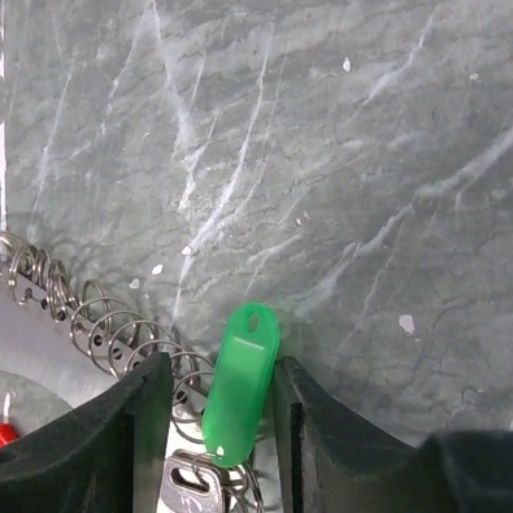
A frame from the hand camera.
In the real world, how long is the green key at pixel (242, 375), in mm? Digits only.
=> 48
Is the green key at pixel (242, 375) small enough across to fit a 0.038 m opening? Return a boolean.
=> true
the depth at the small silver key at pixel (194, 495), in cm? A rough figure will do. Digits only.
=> 16
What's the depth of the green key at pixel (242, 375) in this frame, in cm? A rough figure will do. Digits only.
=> 14
